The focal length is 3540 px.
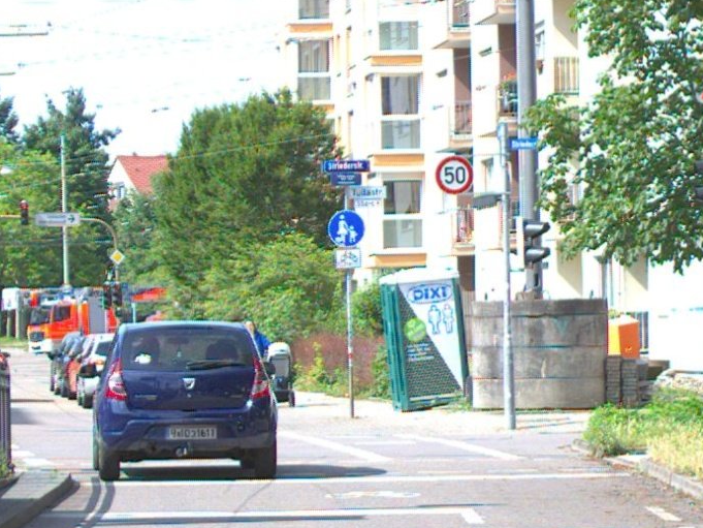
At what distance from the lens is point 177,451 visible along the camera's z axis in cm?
3294

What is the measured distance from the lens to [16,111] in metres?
35.9

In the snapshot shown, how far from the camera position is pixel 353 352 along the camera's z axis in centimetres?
7782

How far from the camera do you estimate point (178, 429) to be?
32563 millimetres

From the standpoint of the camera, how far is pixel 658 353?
2320 inches
